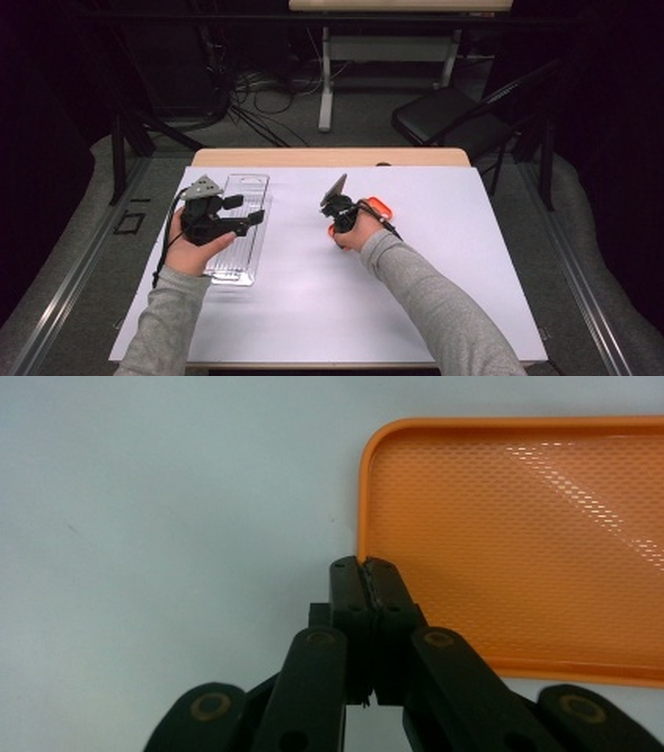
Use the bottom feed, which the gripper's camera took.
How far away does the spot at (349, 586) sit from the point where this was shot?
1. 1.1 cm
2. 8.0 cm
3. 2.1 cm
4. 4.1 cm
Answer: 2
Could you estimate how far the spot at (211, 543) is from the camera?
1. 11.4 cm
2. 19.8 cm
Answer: 1
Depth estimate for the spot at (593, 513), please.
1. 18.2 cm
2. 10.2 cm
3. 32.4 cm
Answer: 2
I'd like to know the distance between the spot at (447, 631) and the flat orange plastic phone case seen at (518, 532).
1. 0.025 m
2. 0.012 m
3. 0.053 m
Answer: 3
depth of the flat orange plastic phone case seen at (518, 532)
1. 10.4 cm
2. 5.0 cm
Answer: 1
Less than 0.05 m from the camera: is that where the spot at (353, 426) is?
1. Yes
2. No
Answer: 2
